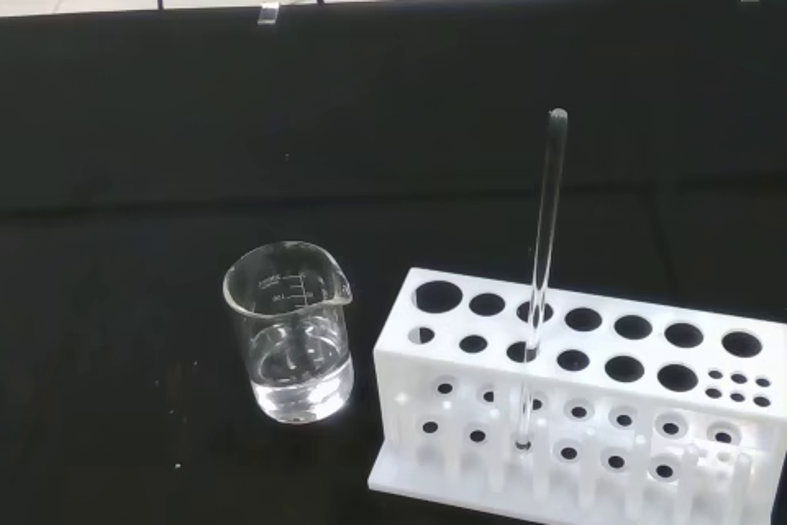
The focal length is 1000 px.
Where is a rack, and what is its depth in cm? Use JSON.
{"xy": [587, 402], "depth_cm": 54.3}
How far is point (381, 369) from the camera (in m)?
0.571
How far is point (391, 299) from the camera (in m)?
0.717
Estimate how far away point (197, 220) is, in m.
0.788
